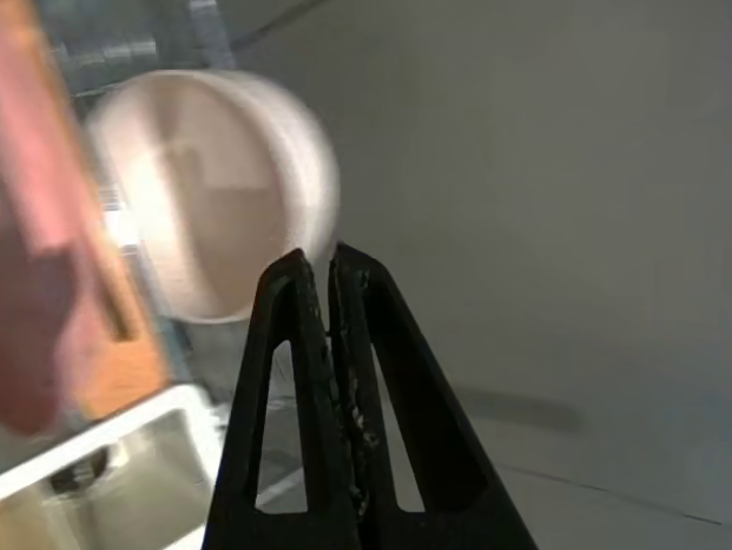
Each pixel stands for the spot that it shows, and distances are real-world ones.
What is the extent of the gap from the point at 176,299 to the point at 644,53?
0.753ft

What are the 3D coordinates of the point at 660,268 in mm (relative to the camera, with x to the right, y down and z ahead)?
(135, -2, 376)

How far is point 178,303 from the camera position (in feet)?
1.185

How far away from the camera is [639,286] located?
389mm

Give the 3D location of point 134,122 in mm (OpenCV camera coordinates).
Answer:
(-110, -72, 357)

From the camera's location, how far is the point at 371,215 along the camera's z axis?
0.521 meters

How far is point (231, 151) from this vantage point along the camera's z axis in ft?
1.164

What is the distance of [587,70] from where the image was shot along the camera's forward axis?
0.360 meters

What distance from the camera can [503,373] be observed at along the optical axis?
491 mm

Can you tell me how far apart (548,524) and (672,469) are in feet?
0.415

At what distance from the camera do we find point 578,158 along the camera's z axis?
38.4cm

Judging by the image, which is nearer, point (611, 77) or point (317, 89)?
point (611, 77)

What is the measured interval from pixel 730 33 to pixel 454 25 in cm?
13.7

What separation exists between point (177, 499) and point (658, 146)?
271 mm

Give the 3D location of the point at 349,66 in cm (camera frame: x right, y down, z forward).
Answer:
(-1.2, -12.5, 47.4)

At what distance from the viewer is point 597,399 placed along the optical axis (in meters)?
0.443

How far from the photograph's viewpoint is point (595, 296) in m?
0.411

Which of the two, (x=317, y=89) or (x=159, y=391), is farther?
(x=317, y=89)

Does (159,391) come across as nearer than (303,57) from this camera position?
Yes

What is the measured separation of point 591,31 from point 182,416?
0.827 ft

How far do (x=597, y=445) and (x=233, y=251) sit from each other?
0.245 metres
